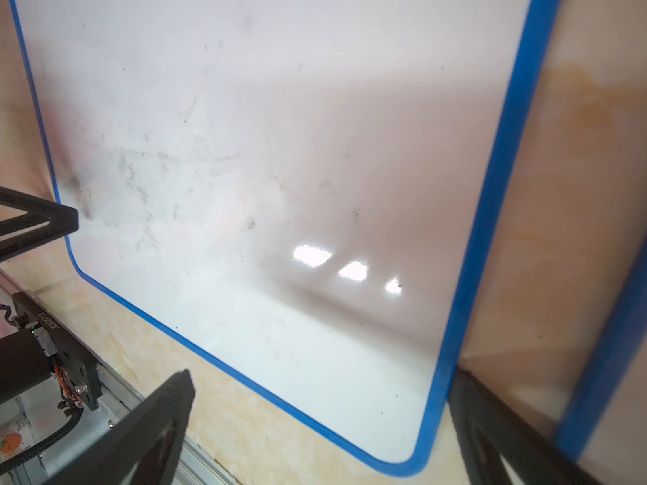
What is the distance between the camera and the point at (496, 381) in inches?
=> 3.7 inches
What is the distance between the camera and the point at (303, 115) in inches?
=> 3.9 inches
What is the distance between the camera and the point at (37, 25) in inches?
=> 6.6 inches
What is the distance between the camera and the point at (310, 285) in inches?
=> 4.7 inches
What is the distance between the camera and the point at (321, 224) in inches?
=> 4.3 inches
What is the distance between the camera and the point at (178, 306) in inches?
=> 6.8 inches
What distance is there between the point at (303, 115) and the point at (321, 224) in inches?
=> 1.5 inches
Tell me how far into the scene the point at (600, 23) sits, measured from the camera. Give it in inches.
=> 2.4 inches
